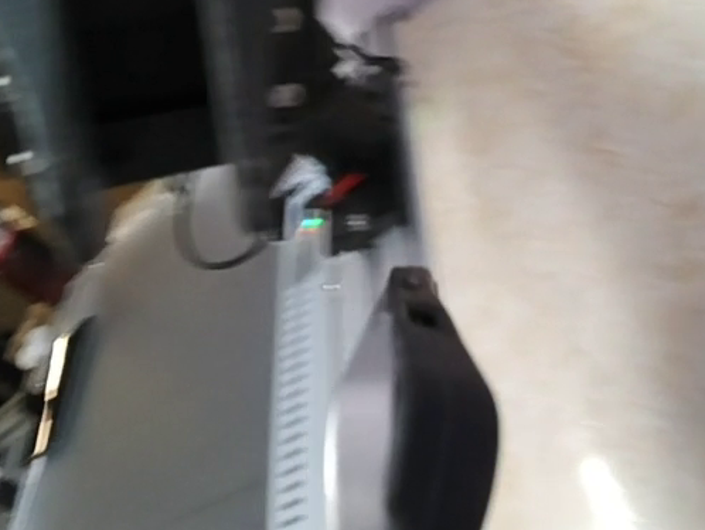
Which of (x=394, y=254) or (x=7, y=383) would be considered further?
(x=7, y=383)

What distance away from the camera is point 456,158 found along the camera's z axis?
473mm

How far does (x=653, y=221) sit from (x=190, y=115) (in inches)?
9.17

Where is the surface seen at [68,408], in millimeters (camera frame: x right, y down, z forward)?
(-285, 143, 689)

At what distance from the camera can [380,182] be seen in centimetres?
50.4

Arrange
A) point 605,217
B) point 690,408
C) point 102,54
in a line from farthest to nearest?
point 605,217 > point 690,408 > point 102,54

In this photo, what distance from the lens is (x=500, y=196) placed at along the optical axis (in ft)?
1.38

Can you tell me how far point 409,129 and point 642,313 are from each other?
0.27 meters

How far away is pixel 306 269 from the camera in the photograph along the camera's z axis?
517mm

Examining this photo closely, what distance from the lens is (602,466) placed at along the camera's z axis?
0.28m

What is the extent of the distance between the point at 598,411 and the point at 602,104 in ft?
0.64

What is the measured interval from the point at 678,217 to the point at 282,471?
25.8 centimetres

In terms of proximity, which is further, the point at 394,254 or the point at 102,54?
the point at 394,254

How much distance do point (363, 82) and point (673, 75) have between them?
28.5 centimetres

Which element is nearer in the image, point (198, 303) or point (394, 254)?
point (394, 254)

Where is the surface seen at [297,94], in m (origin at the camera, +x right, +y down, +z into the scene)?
(-0.015, -0.048, 0.201)

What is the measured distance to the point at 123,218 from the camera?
0.89 meters

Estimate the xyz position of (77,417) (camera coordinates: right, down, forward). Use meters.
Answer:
(-0.267, 0.146, 0.666)

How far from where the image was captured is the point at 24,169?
182 mm

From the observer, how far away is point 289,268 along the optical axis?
0.54 m

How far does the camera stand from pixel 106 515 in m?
0.53

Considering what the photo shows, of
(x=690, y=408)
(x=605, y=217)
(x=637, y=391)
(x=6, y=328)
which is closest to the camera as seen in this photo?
(x=690, y=408)

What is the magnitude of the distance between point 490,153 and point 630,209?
0.12 meters
